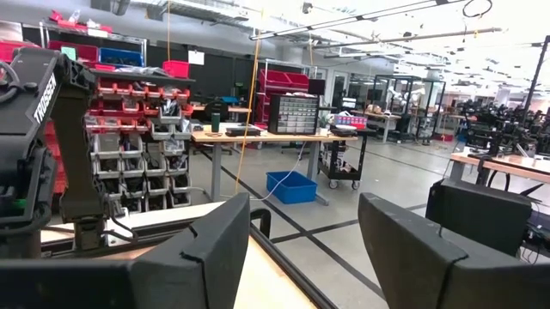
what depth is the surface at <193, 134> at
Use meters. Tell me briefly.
In camera coordinates, the surface at <193, 134> has a depth of 2.39 m.
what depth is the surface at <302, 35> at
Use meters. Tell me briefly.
In camera coordinates, the surface at <302, 35> has a depth of 5.66 m.
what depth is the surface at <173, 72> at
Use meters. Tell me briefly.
In camera coordinates, the surface at <173, 72> has a depth of 2.22 m.
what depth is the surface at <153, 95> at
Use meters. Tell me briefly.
In camera coordinates, the surface at <153, 95> has a depth of 2.08 m.
